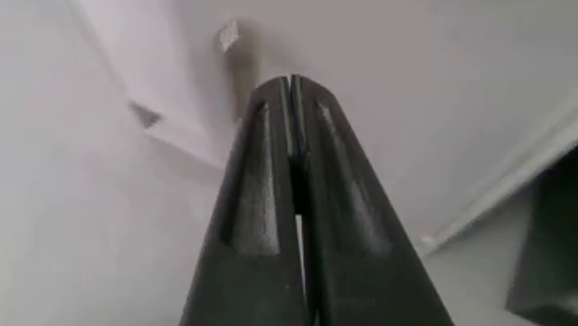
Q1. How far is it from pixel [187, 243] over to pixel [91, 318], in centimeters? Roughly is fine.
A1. 22 centimeters

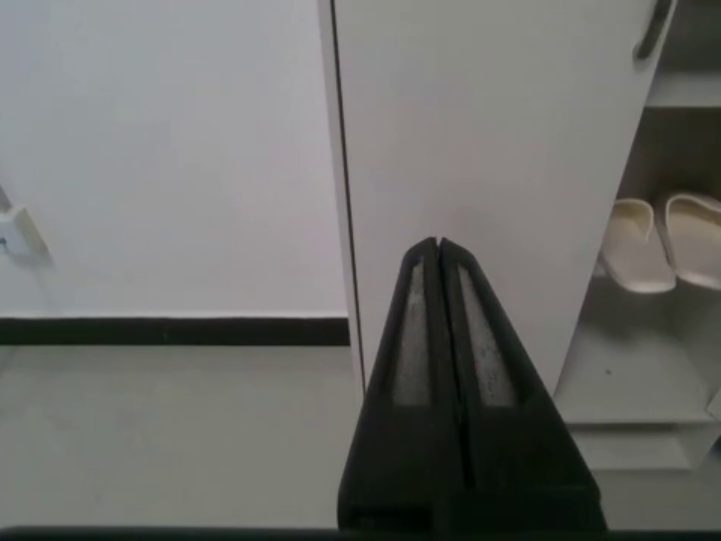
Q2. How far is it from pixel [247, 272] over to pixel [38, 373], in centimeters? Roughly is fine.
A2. 51 centimeters

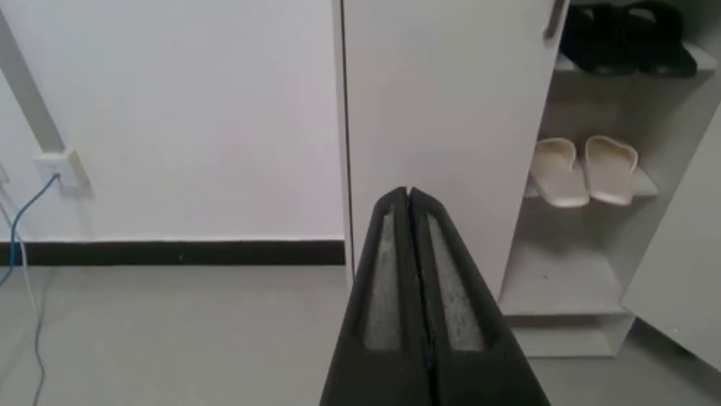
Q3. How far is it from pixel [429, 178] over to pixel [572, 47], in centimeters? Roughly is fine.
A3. 29 centimeters

